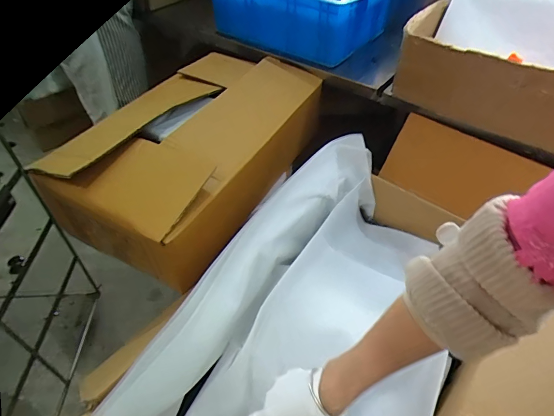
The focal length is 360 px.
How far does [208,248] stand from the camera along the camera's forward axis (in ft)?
2.15

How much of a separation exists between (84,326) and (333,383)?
1.00 metres

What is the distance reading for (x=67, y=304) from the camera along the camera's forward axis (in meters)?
1.09

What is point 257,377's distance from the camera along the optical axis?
500 mm

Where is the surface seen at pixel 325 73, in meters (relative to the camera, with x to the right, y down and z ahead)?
(0.115, -0.319, 0.845)

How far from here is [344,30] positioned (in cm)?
82.1

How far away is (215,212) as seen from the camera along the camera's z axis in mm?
627

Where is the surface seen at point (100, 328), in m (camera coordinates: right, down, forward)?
(-0.561, 0.384, 1.136)

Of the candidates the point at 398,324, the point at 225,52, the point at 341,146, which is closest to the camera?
the point at 398,324

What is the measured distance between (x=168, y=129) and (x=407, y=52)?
0.48m

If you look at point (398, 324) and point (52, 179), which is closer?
point (398, 324)

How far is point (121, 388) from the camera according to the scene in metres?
0.39

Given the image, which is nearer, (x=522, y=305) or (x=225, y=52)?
(x=522, y=305)

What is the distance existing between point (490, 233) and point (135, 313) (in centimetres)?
115.5

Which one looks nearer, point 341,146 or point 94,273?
point 341,146

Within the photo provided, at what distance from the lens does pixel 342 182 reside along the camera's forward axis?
69.9 cm

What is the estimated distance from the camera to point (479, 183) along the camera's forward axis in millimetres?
734

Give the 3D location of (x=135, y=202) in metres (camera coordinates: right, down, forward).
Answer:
(-0.233, -0.008, 0.587)

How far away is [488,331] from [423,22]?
2.255ft

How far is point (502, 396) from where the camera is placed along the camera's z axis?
0.42 meters

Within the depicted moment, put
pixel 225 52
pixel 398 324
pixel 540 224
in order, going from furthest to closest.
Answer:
1. pixel 225 52
2. pixel 398 324
3. pixel 540 224

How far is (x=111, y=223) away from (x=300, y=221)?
0.31 metres

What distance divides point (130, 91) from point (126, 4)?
1.018ft
